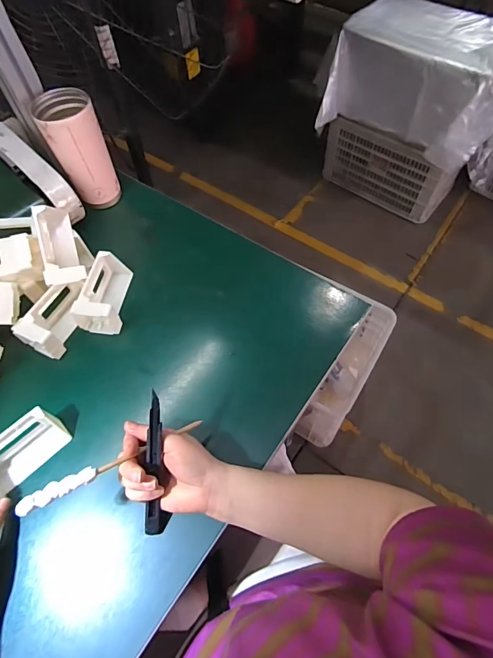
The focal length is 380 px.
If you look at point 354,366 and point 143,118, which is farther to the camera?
point 143,118

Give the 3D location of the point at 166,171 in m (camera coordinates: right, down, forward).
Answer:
(-0.383, -0.755, 1.833)

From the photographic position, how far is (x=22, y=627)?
1.253ft

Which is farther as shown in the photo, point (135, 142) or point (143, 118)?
point (143, 118)

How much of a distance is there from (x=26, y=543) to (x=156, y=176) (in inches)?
64.39

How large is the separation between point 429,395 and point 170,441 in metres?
1.106

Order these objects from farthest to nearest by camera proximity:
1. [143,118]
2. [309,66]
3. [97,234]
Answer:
[309,66]
[143,118]
[97,234]

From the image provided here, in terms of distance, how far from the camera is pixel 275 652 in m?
0.273

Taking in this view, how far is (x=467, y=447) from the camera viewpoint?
3.933 feet

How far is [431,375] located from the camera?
1.270m

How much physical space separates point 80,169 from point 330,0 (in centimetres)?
204.5

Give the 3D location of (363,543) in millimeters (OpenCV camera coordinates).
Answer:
(113, 205, 372)

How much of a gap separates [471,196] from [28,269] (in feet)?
5.956

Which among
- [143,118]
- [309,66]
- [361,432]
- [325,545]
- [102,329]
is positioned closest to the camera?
[325,545]

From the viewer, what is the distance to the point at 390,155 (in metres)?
1.485

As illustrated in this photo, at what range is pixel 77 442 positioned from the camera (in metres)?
0.476

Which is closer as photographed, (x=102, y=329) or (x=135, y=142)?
(x=102, y=329)

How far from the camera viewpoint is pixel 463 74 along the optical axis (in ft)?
3.644

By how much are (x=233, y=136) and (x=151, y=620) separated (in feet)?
6.707

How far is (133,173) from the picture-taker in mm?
1046

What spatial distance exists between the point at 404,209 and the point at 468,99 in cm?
48.9

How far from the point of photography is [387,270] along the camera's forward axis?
5.016 feet

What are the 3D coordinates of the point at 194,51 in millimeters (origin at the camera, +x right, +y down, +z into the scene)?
(-208, -1127, 1535)
